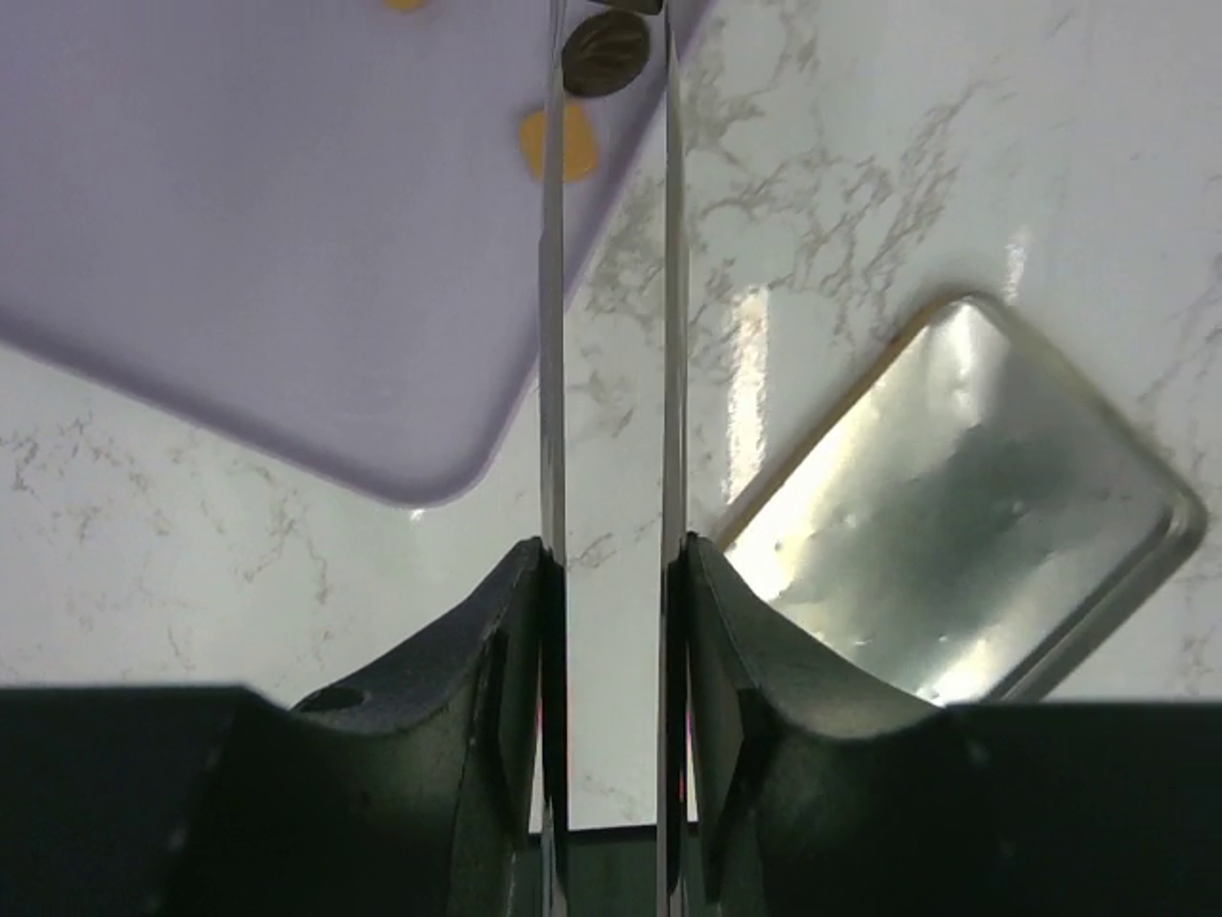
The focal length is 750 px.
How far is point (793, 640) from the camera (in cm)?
9.3
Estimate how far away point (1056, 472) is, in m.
0.340
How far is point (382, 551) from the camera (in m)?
0.324
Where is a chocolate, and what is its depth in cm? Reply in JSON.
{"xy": [604, 56], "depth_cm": 25.7}
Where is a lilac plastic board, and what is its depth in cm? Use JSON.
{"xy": [270, 201], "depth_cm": 27.3}
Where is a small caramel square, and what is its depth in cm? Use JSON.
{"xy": [579, 132], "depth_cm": 27.0}
